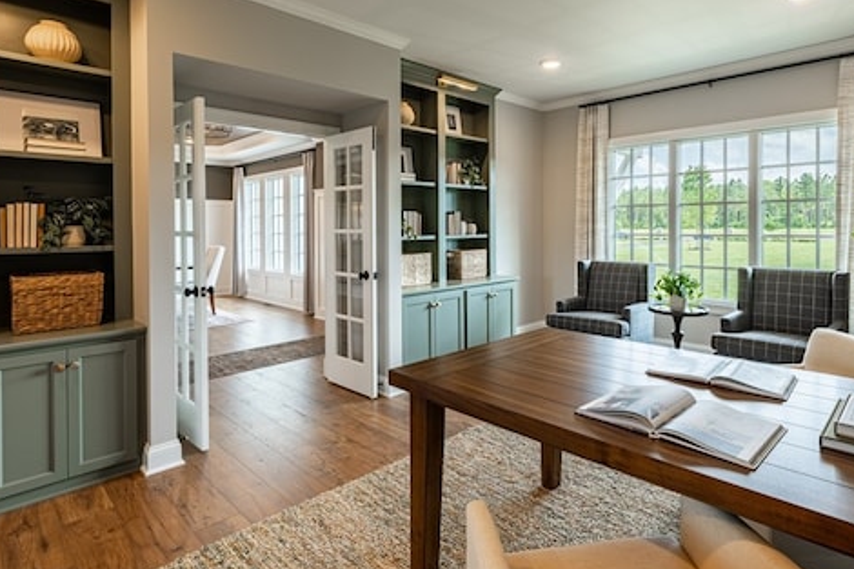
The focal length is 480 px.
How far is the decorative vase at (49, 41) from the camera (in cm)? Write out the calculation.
Edges: (22, 42), (80, 42)
Real size ≈ 30.3 cm
Apparent size = 80 - 22 = 58 px
Depth = focal length · real size / apparent size = 480 · 30.3 / 58 = 250.8 cm
